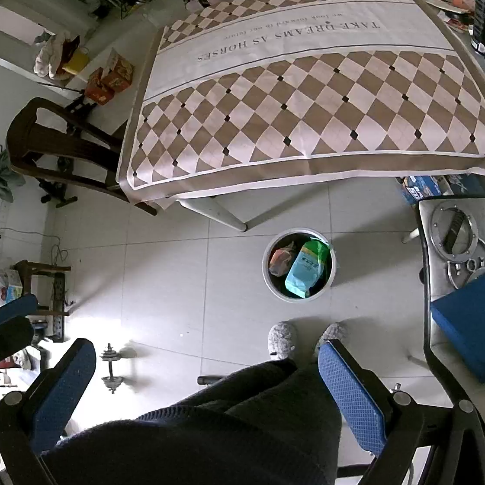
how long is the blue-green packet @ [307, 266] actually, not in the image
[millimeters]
191 mm

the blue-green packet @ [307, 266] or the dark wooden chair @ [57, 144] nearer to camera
the blue-green packet

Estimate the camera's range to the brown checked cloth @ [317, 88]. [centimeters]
42.3 cm

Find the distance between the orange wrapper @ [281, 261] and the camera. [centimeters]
90.6 cm

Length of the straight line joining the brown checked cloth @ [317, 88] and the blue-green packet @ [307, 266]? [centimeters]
52.1 cm

